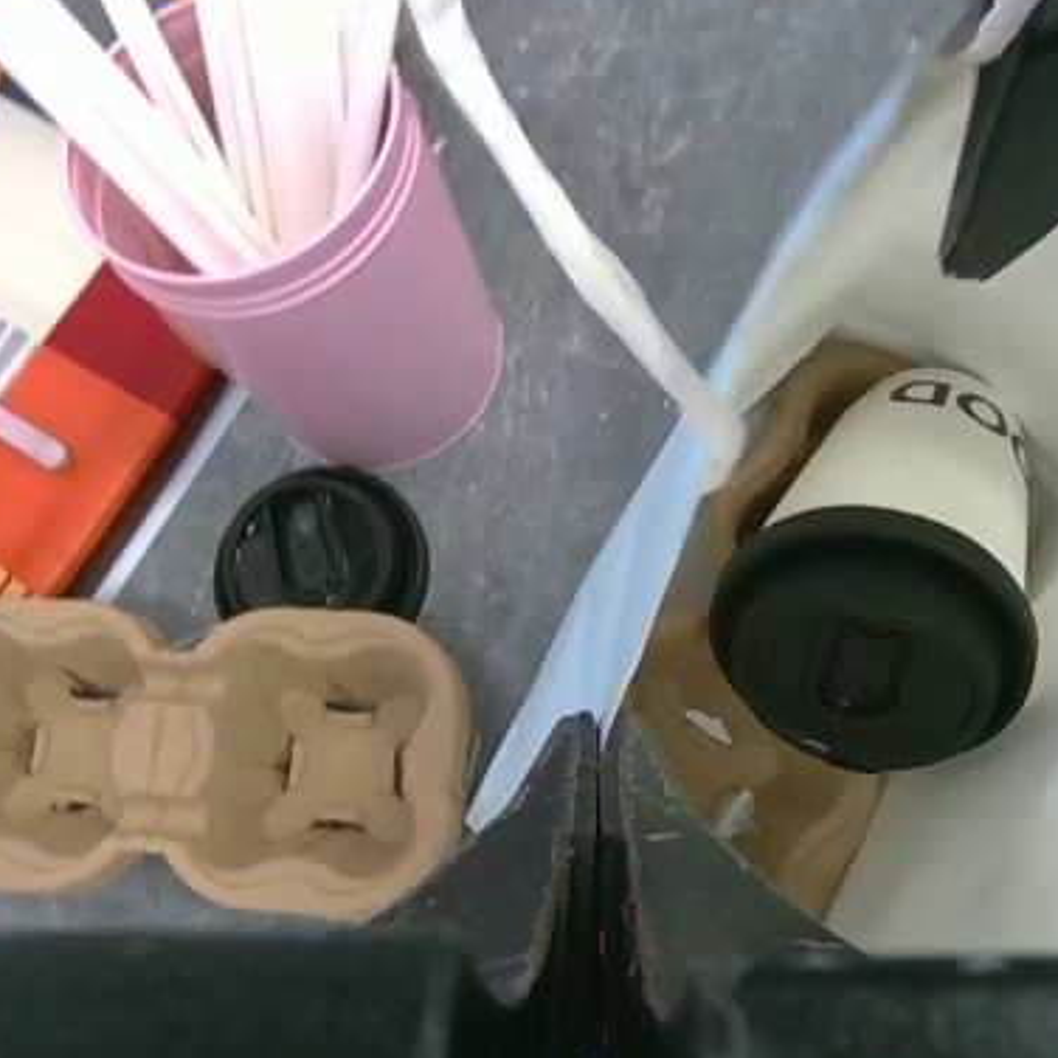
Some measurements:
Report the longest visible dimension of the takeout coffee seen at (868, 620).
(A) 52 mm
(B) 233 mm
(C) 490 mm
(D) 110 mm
D
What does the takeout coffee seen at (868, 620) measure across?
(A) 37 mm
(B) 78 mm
B
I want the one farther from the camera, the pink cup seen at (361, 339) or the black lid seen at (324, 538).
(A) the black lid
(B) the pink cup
A
